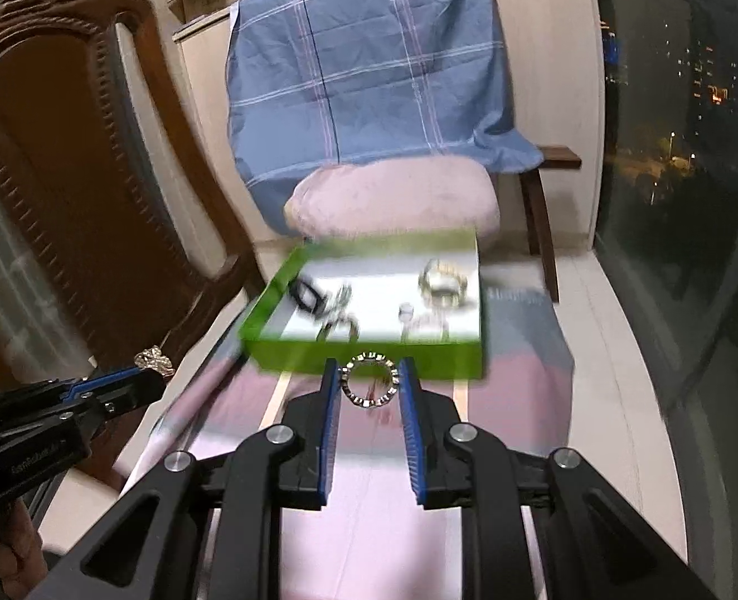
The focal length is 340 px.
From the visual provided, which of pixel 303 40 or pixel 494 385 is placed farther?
pixel 303 40

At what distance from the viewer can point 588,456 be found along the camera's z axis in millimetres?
604

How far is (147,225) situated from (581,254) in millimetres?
1392

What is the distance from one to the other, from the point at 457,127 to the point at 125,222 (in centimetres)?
96.9

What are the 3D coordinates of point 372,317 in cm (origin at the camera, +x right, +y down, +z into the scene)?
(0.4, 2.4, 46.7)

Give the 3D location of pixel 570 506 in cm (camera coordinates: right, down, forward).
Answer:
(3.8, 4.0, 4.8)

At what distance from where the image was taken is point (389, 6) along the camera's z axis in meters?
0.771

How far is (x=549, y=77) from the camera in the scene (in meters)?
0.820

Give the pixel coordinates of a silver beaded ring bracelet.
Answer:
[368,380]

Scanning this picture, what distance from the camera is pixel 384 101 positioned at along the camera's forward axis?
96.5 cm

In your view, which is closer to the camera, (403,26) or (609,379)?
(609,379)

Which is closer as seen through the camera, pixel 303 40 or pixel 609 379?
pixel 609 379

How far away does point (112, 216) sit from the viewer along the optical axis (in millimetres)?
297

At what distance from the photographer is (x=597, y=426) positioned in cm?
65.3

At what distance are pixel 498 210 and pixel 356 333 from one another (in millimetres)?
319

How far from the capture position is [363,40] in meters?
0.856

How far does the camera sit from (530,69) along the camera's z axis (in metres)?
0.823

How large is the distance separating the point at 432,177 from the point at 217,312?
474 millimetres
